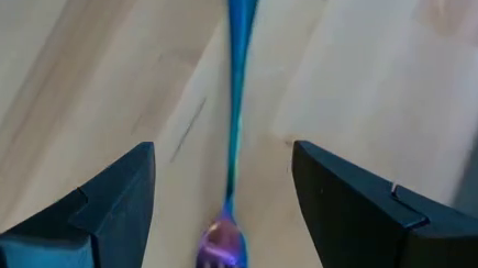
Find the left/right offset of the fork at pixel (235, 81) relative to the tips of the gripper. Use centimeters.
right by 0.8 cm

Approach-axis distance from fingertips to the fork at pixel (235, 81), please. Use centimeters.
approx. 7.4 cm

